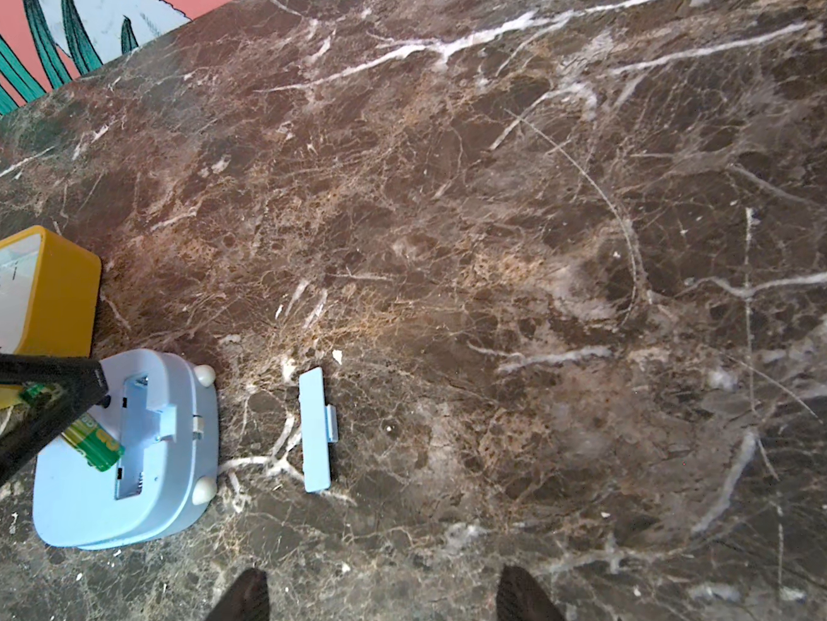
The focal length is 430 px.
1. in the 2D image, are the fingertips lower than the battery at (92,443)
Yes.
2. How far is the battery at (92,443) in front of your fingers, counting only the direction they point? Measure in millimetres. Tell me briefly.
91 millimetres forward.
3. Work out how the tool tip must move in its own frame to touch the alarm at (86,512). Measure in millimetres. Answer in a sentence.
Shift 145 millimetres left, 73 millimetres down and 88 millimetres forward.
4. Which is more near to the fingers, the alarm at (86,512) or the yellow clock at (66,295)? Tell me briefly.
closer: the alarm
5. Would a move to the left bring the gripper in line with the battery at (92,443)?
yes
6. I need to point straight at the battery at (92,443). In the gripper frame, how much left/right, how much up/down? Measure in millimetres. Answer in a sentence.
Move 132 millimetres left and 36 millimetres down.
